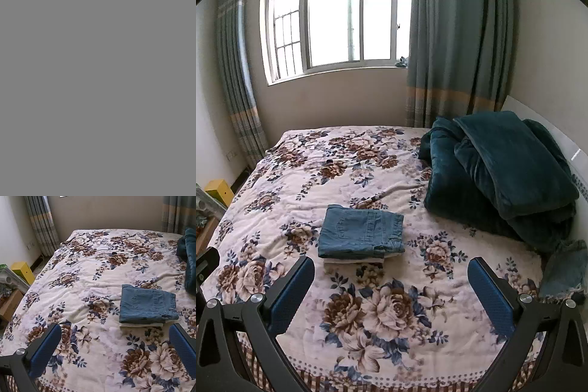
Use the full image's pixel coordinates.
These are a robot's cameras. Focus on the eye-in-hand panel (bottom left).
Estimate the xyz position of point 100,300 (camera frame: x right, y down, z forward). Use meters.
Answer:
(0.015, 0.036, 0.768)

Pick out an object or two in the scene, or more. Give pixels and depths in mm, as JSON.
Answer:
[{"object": "folded pants", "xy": [146, 306], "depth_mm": 646}]

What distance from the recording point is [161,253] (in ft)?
3.413

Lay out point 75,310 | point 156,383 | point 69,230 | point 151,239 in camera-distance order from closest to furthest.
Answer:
point 156,383 → point 75,310 → point 151,239 → point 69,230

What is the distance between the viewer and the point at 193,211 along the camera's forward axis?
115.4 cm

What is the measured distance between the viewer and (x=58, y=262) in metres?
1.157

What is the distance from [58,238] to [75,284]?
1.568 metres

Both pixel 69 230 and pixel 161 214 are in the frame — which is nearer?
pixel 161 214

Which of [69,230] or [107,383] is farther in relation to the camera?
[69,230]

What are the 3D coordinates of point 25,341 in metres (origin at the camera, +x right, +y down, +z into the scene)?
(-0.426, 0.272, 0.643)

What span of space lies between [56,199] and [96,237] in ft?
3.447

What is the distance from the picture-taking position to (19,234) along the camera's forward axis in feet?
5.465

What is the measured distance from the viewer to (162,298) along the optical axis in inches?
26.46

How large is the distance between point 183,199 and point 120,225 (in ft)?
3.226

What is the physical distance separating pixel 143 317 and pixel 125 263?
558mm

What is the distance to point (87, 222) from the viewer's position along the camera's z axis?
5.704ft

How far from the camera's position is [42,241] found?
2.050 m

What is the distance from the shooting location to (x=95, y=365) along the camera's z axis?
52.3 centimetres
